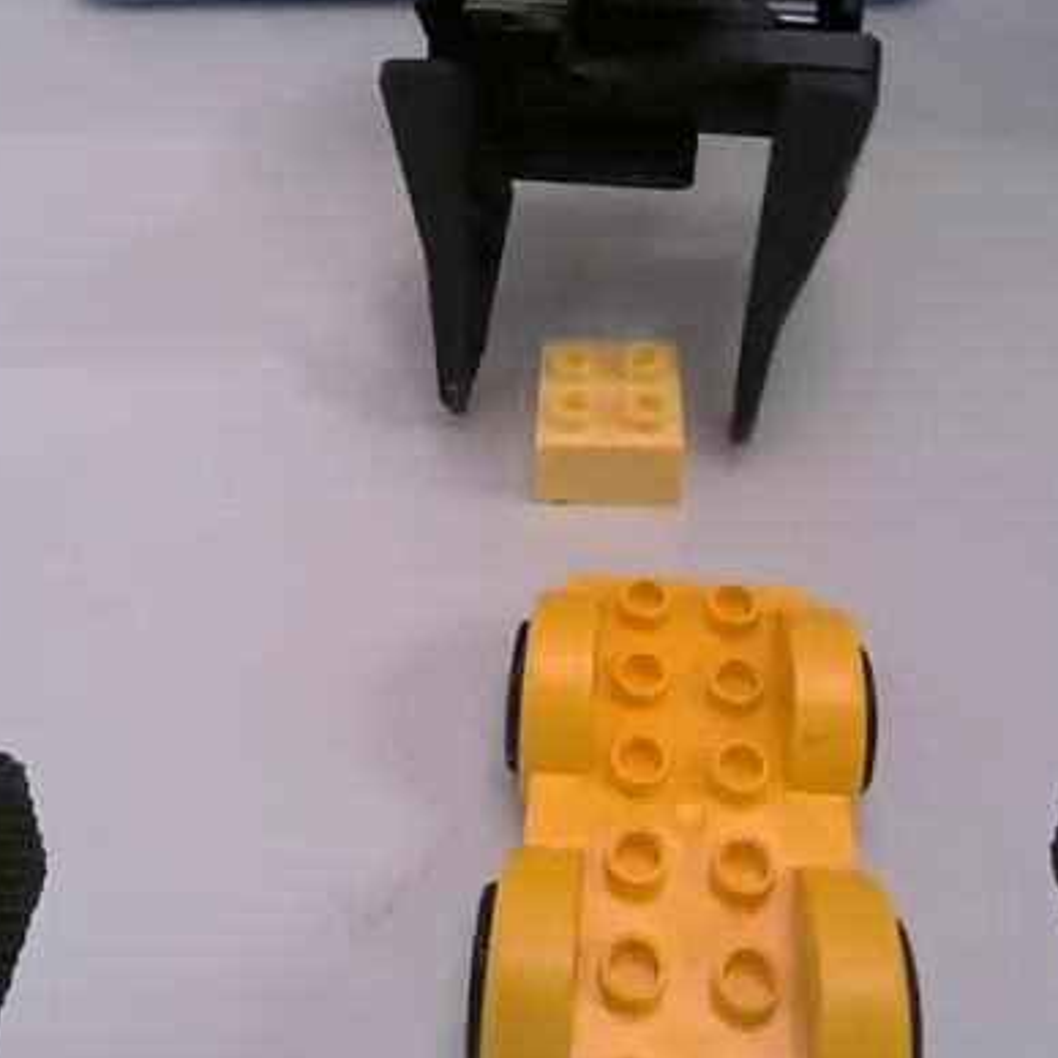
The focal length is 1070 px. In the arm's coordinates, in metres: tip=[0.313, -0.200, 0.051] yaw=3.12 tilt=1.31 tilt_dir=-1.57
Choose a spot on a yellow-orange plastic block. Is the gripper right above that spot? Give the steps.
Yellow-orange plastic block: at (612, 445)
Going straight down, the gripper lands at: (590, 1052)
Error right in the image: about 0.007 m
Error up in the image: about 0.122 m
Image right, in the arm's axes = (cos(yaw), sin(yaw)) = (cos(3.12), sin(3.12)) = (-1.000, 0.022)
Image up, in the arm's axes = (-sin(yaw), cos(yaw)) = (-0.022, -1.000)
Move = error right * image right + error up * image up = 0.007 * (-1.000, 0.022) + 0.122 * (-0.022, -1.000) = (-0.010, -0.122) m
Goal = tip + move = (0.313, -0.200) + (-0.010, -0.122) = (0.303, -0.322) m
Distance to move = sqrt((-0.010)^2 + (-0.122)^2) = 0.122 m
Lined up (within 0.02 m)? 0.122 >= 0.02, so no
